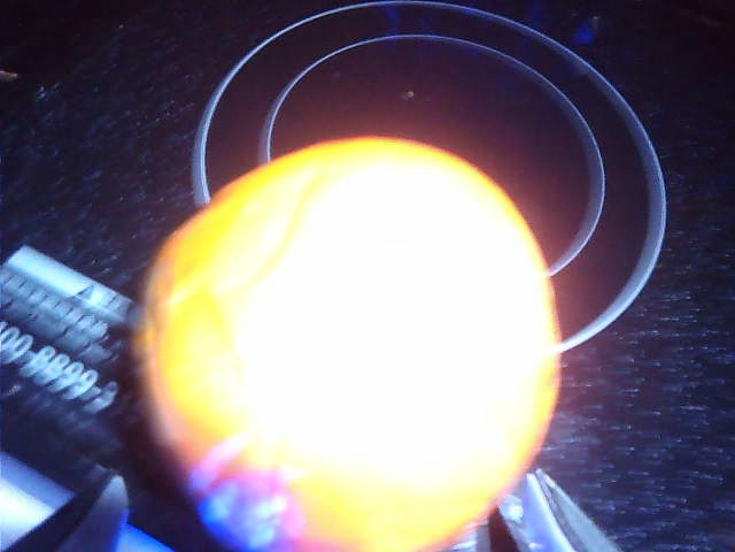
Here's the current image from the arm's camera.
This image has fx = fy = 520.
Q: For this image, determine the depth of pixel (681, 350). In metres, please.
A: 0.154 metres.
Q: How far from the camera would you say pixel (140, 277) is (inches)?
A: 5.8 inches.
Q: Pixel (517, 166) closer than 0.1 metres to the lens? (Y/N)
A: N.
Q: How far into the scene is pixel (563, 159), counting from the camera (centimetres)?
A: 18.4 centimetres.
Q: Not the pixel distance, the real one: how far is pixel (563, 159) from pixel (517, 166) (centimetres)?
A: 1.8 centimetres.
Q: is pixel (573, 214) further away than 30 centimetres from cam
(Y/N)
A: N.
